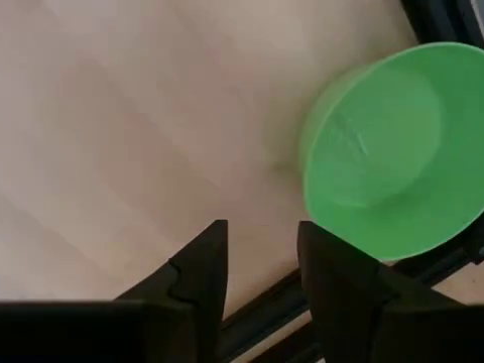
The green bowl at (409,151) is located 150 millimetres from the end effector's fingertips.
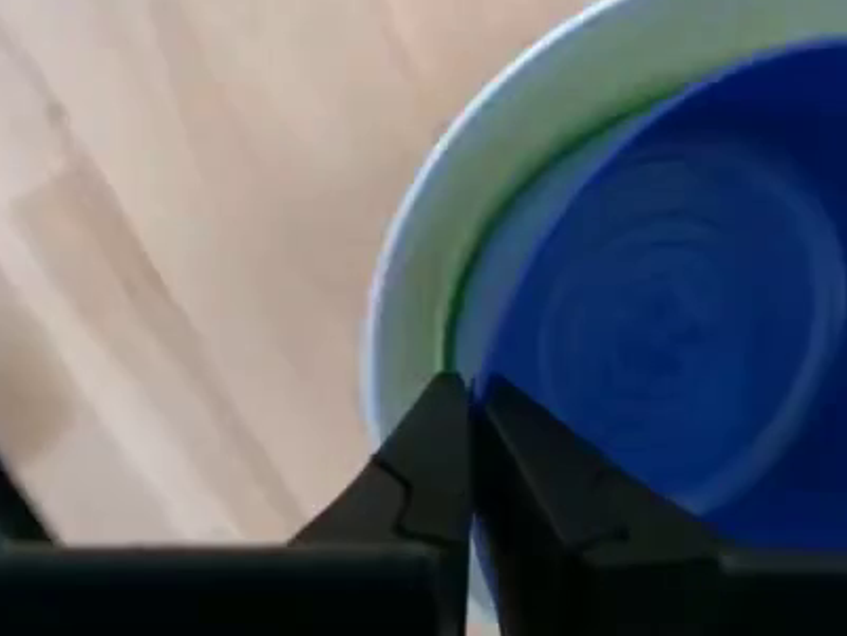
The dark blue bowl at (753,294) is located 86 millimetres from the end effector's fingertips.
